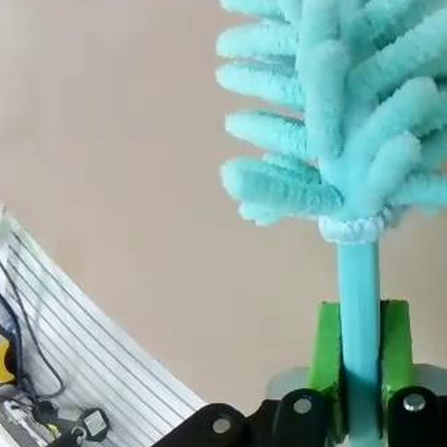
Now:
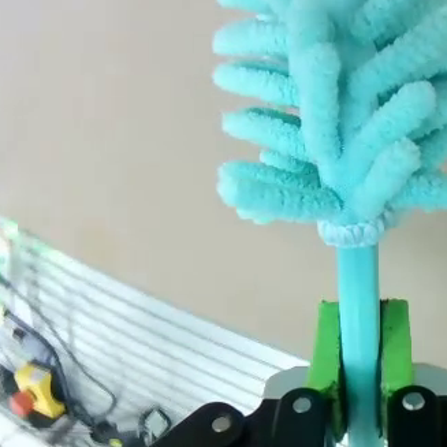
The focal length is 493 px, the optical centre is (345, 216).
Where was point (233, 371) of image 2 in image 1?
[179, 399]
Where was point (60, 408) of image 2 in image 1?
[10, 376]
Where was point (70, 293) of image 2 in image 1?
[46, 274]
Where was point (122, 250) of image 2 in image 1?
[94, 267]
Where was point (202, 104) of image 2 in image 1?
[198, 158]
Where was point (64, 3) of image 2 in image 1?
[97, 12]
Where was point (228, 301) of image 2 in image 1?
[180, 349]
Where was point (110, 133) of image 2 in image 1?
[108, 154]
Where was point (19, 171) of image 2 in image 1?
[20, 157]
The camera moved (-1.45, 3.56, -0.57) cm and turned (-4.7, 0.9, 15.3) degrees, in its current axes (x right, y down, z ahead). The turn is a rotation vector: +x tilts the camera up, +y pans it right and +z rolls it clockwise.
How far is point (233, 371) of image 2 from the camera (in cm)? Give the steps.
In image 1: (179, 399)
Lens distortion: too large to triangulate
Depth ~ 57.8 cm
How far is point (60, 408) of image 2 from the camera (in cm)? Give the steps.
In image 1: (10, 376)
Lens distortion: too large to triangulate
Depth ~ 70.4 cm
